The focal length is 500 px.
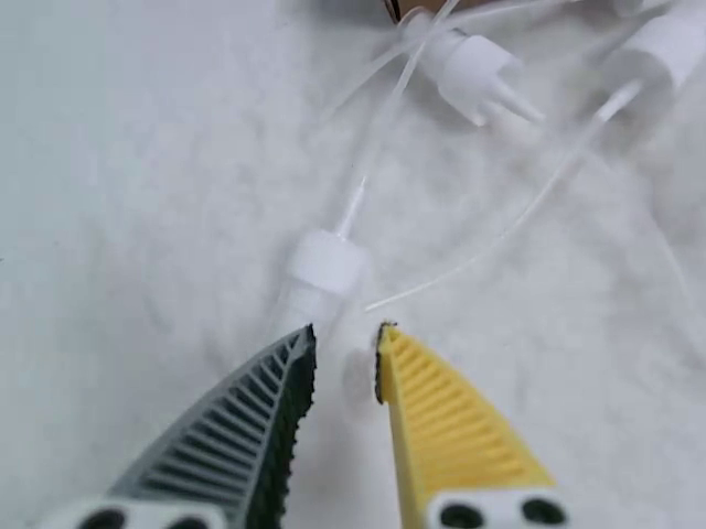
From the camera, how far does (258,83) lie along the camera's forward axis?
18.3cm

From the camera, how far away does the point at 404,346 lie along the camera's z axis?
12.5 centimetres

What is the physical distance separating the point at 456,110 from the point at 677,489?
0.12 m

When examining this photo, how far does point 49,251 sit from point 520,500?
17.5cm

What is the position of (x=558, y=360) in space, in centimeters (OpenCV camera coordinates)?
(5.9, 2.7, 13.7)

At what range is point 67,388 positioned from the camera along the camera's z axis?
0.548 ft

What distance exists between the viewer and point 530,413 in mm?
136

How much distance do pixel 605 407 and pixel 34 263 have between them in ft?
0.63

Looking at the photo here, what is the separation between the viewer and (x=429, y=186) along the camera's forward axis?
0.16 metres

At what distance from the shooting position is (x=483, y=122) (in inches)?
6.23

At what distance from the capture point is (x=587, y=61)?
158mm

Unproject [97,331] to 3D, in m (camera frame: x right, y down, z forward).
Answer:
(-0.083, 0.024, 0.169)

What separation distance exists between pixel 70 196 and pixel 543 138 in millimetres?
167

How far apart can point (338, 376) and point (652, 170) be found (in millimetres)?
110

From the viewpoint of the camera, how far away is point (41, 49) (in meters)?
0.21

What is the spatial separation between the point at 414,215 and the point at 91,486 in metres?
0.14

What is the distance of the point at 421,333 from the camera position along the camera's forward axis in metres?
0.15

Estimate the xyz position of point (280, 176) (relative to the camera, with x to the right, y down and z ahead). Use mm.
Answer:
(-22, -29, 173)
